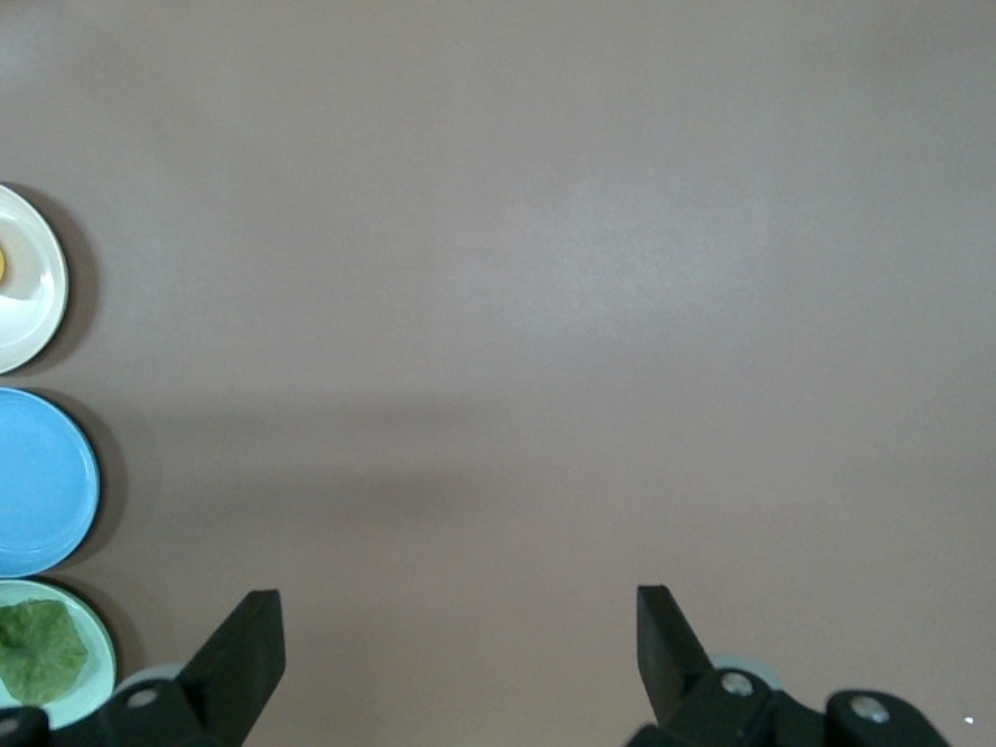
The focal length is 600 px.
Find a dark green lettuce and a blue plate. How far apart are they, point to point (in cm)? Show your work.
Dark green lettuce: pixel (42, 652), depth ≈ 63.6 cm
Blue plate: pixel (50, 478), depth ≈ 62.2 cm
Offset across the image ≈ 18.9 cm
Depth offset = 63.6 − 62.2 = 1.4 cm
Straight-line distance = √(offset across the image² + depth offset²) = √(18.9² + 1.4²) = 19.0 cm
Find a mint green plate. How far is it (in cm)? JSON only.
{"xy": [91, 688], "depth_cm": 64.1}
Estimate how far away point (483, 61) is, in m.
0.587
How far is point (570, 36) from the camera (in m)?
0.583
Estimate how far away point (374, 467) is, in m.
0.624
